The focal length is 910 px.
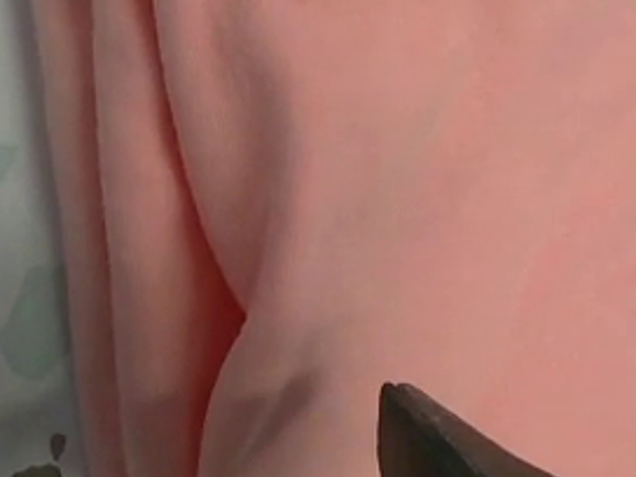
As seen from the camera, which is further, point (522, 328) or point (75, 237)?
point (522, 328)

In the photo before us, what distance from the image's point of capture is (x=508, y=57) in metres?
0.17

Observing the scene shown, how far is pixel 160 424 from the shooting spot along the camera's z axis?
0.15 metres

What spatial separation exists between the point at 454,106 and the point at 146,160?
0.06 metres

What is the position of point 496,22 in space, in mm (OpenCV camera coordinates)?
(31, -37, 163)

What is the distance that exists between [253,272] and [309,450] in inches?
1.40

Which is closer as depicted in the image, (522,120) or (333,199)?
(333,199)

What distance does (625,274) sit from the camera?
0.704 feet

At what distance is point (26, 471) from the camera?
0.516ft

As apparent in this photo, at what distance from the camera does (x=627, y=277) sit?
216 mm

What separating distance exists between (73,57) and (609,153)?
115mm

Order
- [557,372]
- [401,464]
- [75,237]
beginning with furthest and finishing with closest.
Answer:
1. [557,372]
2. [75,237]
3. [401,464]

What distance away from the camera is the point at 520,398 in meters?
0.20

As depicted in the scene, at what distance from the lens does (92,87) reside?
0.466ft

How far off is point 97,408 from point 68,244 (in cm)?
3.1

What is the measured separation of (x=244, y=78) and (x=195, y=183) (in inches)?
0.70

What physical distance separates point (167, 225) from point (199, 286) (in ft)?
0.04

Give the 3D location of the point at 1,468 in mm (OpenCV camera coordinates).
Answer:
(-56, 41, 154)

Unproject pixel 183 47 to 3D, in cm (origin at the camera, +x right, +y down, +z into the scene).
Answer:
(-2.0, -2.8, 13.1)

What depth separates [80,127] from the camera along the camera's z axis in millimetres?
145

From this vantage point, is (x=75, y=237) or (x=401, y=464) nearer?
(x=401, y=464)

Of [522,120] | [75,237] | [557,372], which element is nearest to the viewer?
[75,237]

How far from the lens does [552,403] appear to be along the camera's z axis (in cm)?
20.9
